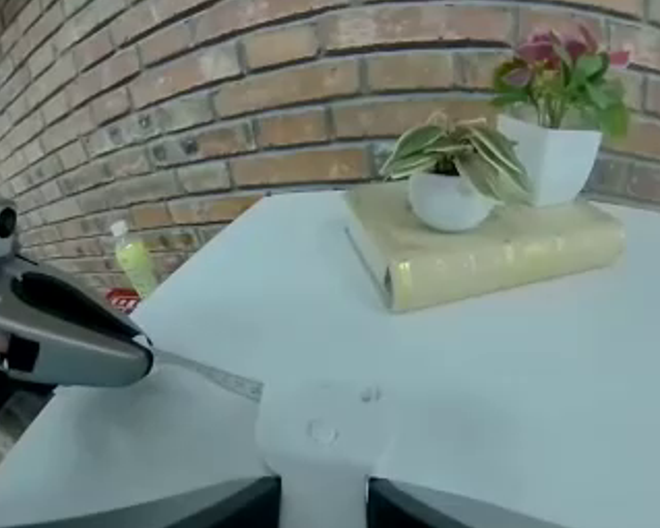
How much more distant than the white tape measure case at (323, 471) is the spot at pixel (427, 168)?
roughly 10.1 centimeters
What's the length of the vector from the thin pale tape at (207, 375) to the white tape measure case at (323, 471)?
roughly 12.5 centimeters
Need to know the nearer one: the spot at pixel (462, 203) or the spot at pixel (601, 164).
the spot at pixel (462, 203)
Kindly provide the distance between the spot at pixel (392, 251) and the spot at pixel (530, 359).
roughly 11.2 centimeters
